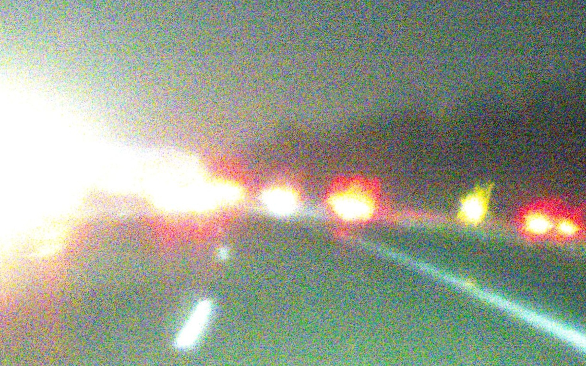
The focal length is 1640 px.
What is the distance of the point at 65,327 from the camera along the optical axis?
16915mm

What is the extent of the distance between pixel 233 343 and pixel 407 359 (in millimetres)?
2008

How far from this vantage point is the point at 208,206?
65412 millimetres

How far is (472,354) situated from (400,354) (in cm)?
65

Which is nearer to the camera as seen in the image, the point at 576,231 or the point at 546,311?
the point at 546,311

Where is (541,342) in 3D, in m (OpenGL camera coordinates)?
(2.40, -1.53, -15.80)

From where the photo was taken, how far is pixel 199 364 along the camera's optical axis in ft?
46.1

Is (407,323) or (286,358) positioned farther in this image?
(407,323)

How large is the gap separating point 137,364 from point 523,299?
356 inches

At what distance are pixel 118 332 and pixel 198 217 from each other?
49.0 meters

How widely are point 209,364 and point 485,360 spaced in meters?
2.46

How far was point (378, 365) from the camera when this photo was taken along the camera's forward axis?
13.5m

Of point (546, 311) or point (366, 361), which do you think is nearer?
point (366, 361)

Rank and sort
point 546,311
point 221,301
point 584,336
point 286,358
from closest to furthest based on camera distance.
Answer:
point 286,358
point 584,336
point 546,311
point 221,301

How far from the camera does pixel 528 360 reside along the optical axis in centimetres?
1399

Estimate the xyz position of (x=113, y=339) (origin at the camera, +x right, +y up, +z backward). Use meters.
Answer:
(-1.71, -1.48, -15.65)

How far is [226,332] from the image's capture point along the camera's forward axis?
55.4 feet

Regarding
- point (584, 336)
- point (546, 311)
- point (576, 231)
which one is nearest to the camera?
point (584, 336)

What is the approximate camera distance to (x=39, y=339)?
15593mm

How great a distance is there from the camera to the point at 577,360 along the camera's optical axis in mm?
14249

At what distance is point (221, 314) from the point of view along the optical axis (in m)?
19.6

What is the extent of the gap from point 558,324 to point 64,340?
554 centimetres

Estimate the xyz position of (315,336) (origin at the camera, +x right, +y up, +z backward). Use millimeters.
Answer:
(226, -1534, -16476)
